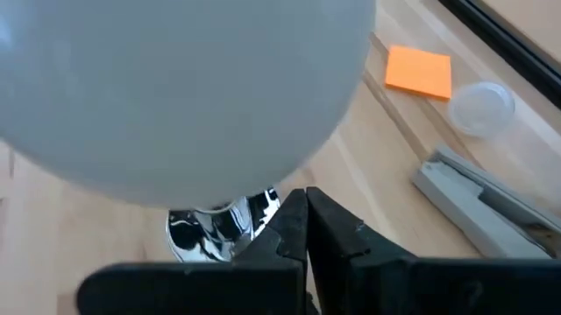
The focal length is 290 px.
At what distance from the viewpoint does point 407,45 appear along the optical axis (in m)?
0.384

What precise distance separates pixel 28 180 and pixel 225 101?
286 millimetres

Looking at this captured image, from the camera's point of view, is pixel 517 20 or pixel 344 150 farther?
pixel 517 20

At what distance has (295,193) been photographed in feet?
0.325

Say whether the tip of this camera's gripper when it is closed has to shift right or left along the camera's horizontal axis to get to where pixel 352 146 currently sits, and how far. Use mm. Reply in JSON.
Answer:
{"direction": "right", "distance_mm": 65}

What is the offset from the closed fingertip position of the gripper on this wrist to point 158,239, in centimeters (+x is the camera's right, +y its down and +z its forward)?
(-11.3, 5.1, 13.0)

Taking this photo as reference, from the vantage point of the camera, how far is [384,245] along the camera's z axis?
64 mm

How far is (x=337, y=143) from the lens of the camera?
29.6 centimetres

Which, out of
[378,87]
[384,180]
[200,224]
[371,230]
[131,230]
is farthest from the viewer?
[378,87]

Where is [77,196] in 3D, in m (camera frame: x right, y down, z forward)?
(-0.183, 0.036, 0.257)

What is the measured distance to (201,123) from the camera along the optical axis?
82 mm

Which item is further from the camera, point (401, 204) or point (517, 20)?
point (517, 20)

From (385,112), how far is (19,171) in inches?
14.68

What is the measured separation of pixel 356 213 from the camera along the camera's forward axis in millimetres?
256

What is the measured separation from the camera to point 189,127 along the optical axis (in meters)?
0.081

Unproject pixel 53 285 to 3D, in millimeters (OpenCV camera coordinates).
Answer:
(-174, 99, 218)

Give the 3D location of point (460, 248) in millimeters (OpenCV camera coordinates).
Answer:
(154, 79, 242)

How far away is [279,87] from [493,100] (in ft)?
0.942

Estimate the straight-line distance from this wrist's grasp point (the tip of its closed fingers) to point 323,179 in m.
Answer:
0.167

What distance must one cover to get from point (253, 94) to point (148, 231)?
20.8cm

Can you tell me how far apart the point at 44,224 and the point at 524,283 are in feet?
1.030

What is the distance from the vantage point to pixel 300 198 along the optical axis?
0.095 metres

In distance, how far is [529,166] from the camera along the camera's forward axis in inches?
11.35

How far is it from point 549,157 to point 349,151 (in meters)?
0.209

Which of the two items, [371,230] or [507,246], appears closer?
[371,230]

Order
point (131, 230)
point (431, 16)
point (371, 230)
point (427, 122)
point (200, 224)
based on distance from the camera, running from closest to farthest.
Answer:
point (371, 230)
point (200, 224)
point (131, 230)
point (427, 122)
point (431, 16)

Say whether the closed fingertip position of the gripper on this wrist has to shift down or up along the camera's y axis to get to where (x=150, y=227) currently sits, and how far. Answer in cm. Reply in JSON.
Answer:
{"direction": "down", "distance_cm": 4.3}
